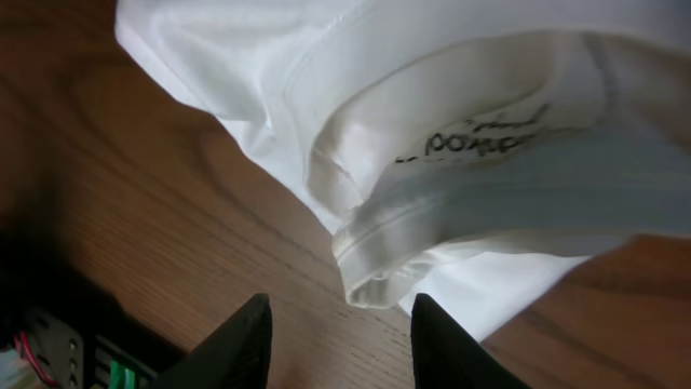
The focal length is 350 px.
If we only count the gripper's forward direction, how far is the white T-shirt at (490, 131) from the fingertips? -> 6.0 cm
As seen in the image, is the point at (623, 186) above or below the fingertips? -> Above
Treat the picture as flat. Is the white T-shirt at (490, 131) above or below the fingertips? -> Above
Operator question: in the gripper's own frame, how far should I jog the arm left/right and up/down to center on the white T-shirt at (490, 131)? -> Right: 5.7 cm, up: 3.7 cm
